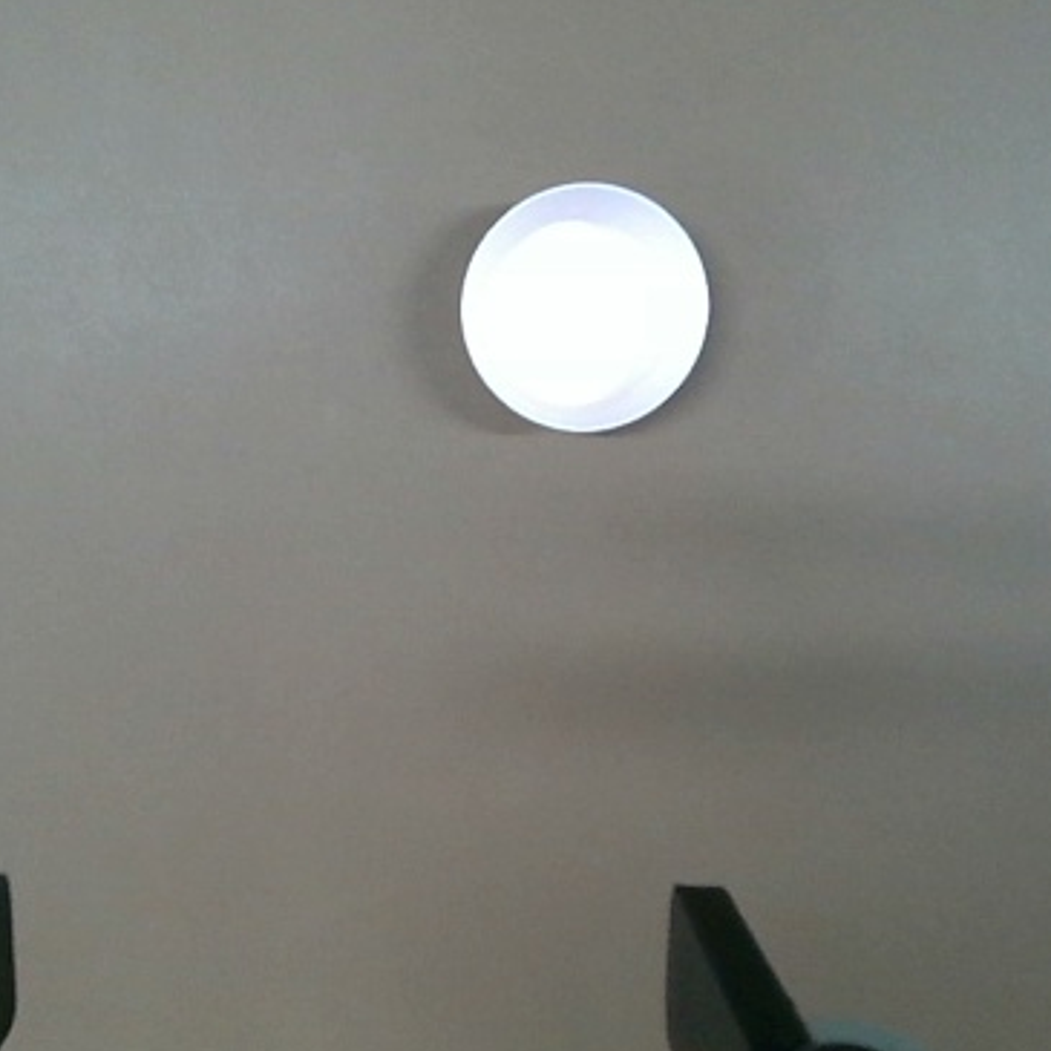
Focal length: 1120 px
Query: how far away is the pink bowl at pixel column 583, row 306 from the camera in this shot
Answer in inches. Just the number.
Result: 23.0
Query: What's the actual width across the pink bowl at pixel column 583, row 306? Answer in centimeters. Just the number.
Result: 12.5
